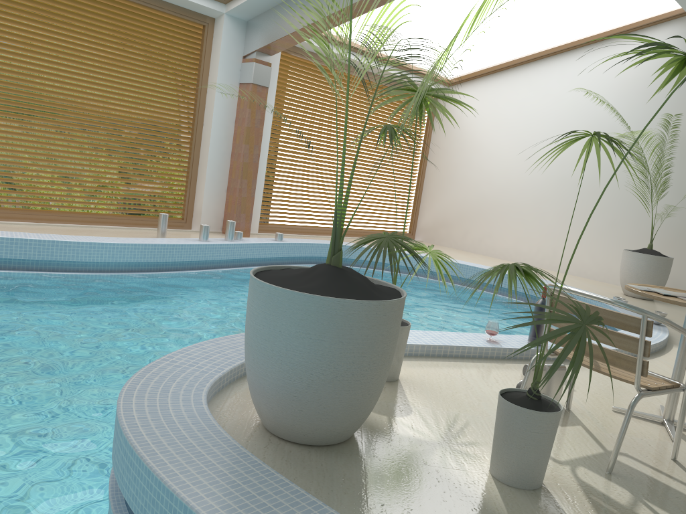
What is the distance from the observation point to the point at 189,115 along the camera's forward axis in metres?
8.65

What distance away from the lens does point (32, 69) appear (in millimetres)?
7054

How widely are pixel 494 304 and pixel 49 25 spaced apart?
648cm

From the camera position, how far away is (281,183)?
32.9 ft

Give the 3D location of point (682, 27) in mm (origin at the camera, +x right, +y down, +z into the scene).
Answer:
(5162, -3484, 9020)

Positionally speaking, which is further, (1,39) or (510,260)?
(510,260)

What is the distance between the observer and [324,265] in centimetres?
246

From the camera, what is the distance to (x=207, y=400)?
103 inches

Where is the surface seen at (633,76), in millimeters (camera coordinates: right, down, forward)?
(4651, -2891, 9514)

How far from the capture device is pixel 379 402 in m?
2.98

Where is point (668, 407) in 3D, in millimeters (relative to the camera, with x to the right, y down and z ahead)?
(1787, 828, 3258)

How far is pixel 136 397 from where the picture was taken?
2423 millimetres

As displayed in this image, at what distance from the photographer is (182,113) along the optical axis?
28.1 feet

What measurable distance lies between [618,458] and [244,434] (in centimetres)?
171

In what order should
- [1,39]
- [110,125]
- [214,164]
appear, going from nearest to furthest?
[1,39]
[110,125]
[214,164]

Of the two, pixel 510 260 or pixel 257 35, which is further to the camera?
pixel 510 260

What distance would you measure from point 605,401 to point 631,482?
3.56ft

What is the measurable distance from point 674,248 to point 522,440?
815 centimetres

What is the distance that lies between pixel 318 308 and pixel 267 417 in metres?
0.54

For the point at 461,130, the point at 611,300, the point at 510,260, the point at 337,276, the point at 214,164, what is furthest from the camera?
the point at 461,130

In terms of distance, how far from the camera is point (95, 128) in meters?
7.73

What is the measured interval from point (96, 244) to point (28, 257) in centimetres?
63

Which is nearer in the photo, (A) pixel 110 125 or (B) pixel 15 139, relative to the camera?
(B) pixel 15 139
